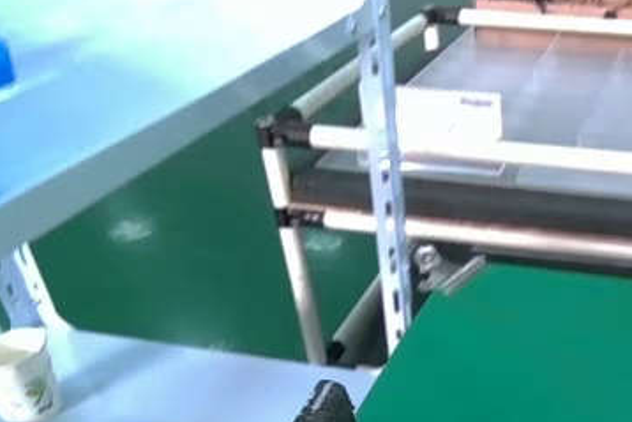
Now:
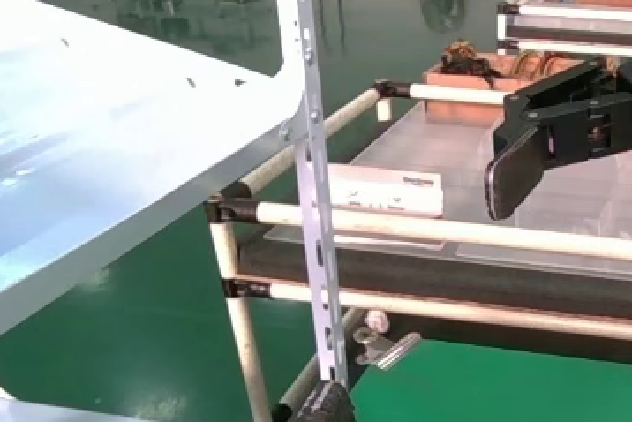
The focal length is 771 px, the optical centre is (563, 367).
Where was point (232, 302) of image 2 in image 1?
[285, 232]
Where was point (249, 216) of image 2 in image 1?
[302, 140]
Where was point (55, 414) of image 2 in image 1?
[113, 344]
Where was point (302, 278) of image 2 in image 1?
[359, 202]
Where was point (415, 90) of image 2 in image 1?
[464, 16]
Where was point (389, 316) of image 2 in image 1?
[442, 249]
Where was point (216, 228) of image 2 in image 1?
[268, 153]
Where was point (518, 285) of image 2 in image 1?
[582, 211]
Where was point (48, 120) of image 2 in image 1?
[103, 10]
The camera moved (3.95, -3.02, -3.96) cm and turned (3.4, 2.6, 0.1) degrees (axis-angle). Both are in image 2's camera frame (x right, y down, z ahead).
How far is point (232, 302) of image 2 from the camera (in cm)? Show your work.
Match in image 1: (285, 232)
Lens distortion: small
With the camera's turn undone = (285, 232) rotated by (-3.4, -2.6, -0.1) degrees = (247, 277)
Disparity in y = 277 − 302 = -25 px
Pixels from centre = 277 − 367 = -90 px
Depth = (focal length × move down − pixels from centre × move ahead) / disparity = (771 × (-3.02) − (-90) × (-3.96)) / (-25) = (-2328.42 − 356.4) / (-25) = -2684.82 / (-25) = 107.4 cm
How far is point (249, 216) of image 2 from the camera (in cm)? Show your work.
Match in image 1: (302, 140)
Lens distortion: small
With the camera's turn undone = (302, 140) rotated by (-3.4, -2.6, -0.1) degrees = (266, 186)
Disparity in y = 186 − 216 = -30 px
Pixels from centre = 186 − 367 = -181 px
Depth = (focal length × move down − pixels from centre × move ahead) / disparity = (771 × (-3.02) − (-181) × (-3.96)) / (-30) = (-2328.42 − 716.76) / (-30) = -3045.18 / (-30) = 101.5 cm
